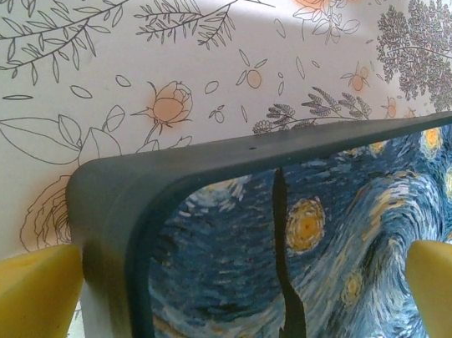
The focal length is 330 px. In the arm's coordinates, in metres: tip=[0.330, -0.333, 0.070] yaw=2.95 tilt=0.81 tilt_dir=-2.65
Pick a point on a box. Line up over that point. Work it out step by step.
Box: at (219, 213)
Spot straight below the gripper: (244, 257)
Gap right in the image ≈ -0.024 m
Gap up in the image ≈ 0.020 m
Image right, in the arm's axes = (cos(yaw), sin(yaw)) = (cos(2.95), sin(2.95)) = (-0.982, 0.190)
Image up, in the arm's axes = (-sin(yaw), cos(yaw)) = (-0.190, -0.982)
Move = gap right × image right + gap up × image up = -0.024 × (-0.982, 0.190) + 0.020 × (-0.190, -0.982) = (0.020, -0.024) m
Goal = tip + move = (0.330, -0.333) + (0.020, -0.024) = (0.350, -0.357) m
Distance to move = √(0.020² + (-0.024)²) = 0.031 m
Lined up already (within 0.02 m)? 0.031 ≥ 0.02, so no
